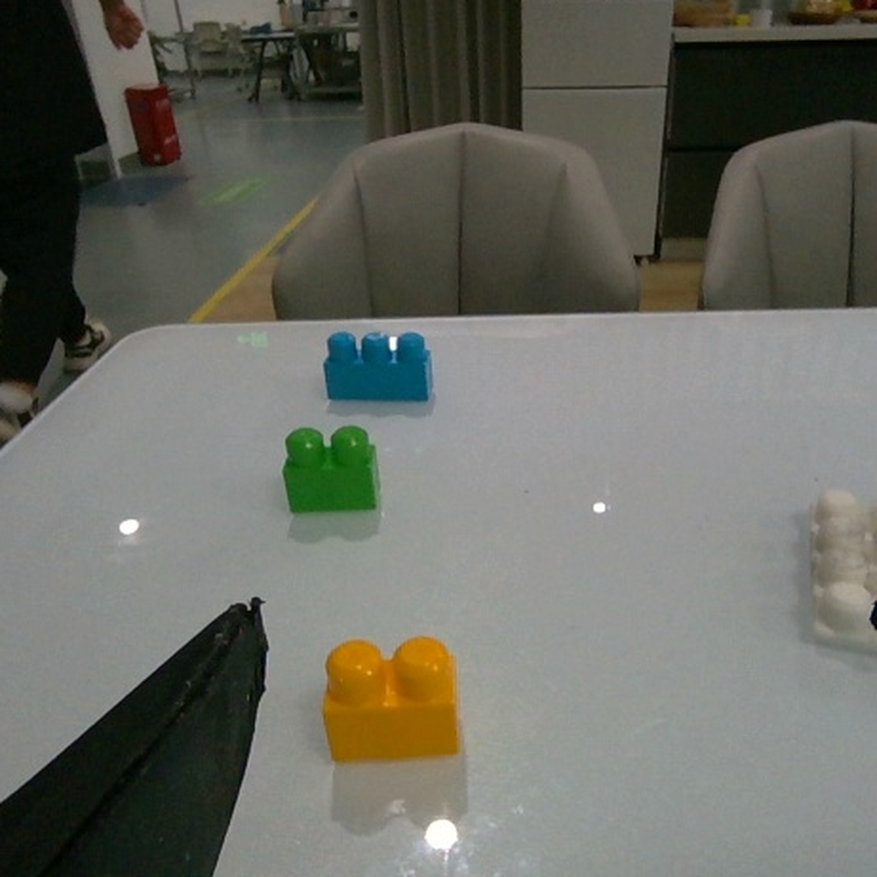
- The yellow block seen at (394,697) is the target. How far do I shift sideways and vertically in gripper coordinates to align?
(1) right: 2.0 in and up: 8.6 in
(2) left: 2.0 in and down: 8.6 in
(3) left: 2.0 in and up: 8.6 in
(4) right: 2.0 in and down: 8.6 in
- (2) left: 2.0 in and down: 8.6 in
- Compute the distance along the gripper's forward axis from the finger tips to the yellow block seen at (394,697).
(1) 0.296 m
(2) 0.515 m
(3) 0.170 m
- (3) 0.170 m
